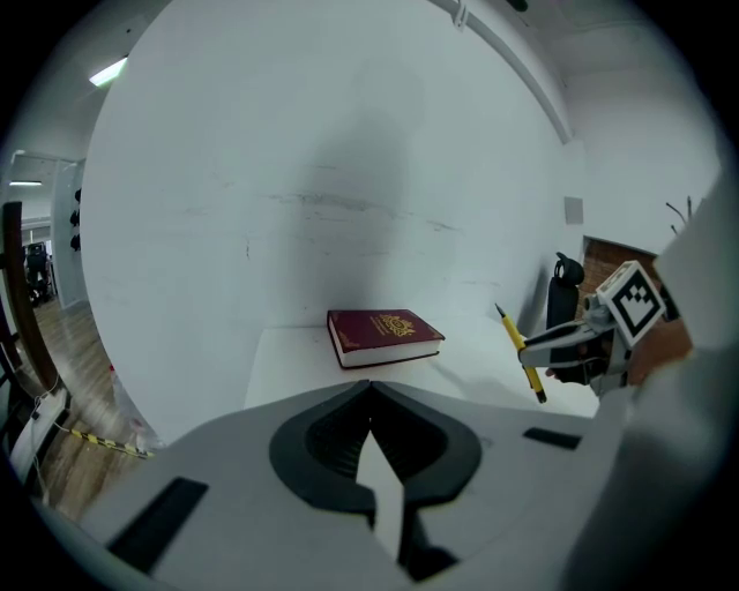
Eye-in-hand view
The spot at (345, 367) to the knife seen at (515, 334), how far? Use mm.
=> Approx. 267 millimetres.
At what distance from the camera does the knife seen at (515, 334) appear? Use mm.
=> Approx. 194 millimetres.
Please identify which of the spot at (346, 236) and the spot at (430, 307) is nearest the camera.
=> The spot at (346, 236).
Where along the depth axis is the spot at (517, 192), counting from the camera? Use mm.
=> Approx. 533 millimetres.
